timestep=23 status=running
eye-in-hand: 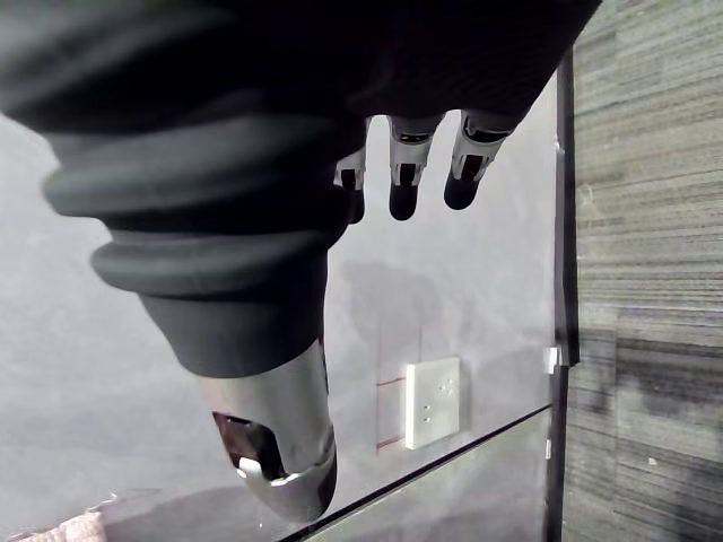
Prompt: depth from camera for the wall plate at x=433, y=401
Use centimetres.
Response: 37.6

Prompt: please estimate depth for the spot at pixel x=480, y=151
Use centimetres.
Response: 13.0

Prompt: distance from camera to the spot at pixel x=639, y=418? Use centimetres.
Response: 53.5

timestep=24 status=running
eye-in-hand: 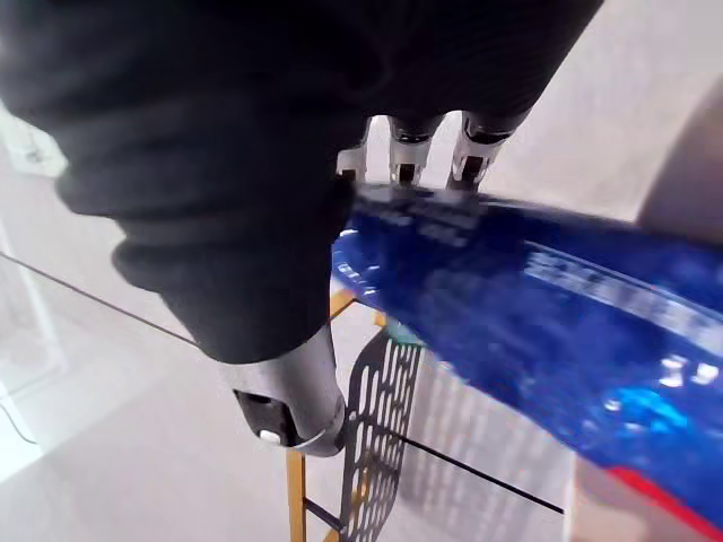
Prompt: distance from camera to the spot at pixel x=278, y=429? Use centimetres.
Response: 8.4

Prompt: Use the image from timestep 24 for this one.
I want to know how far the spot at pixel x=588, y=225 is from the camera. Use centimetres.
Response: 9.2

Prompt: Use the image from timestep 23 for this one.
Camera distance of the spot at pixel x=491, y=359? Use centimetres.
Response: 46.5

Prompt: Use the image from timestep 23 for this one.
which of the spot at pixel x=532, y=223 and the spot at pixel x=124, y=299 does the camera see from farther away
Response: spot at pixel x=532, y=223

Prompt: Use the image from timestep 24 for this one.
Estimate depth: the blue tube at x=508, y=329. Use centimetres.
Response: 9.8

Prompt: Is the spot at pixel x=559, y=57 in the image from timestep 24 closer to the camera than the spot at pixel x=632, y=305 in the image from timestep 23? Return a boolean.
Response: true

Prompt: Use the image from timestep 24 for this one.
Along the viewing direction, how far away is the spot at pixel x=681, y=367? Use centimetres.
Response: 7.7

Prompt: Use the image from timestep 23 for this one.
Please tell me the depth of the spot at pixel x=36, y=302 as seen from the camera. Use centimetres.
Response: 16.5

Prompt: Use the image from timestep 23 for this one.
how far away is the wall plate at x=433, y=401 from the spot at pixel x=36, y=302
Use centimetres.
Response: 34.6

